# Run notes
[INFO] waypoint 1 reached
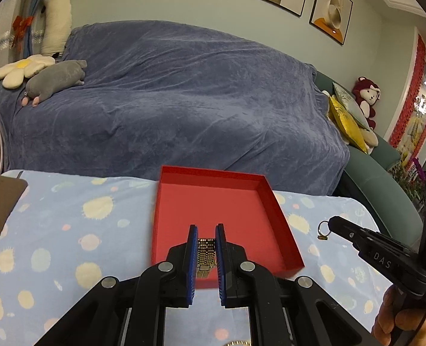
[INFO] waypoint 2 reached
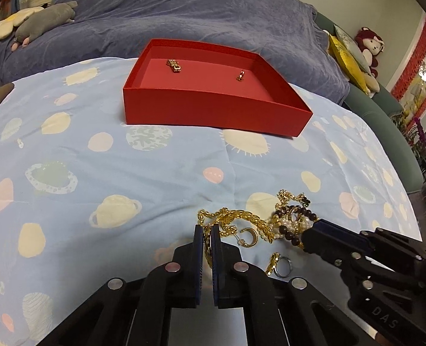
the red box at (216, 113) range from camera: 8.1 inches
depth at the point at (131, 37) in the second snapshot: 22.1 inches
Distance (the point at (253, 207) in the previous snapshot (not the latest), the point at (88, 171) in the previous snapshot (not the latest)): 31.0 inches
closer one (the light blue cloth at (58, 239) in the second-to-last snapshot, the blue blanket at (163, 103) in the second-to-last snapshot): the light blue cloth
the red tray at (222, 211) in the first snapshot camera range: 15.0 inches
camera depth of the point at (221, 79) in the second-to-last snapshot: 41.7 inches
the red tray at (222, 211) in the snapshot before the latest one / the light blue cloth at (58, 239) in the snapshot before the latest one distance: 13.1 inches
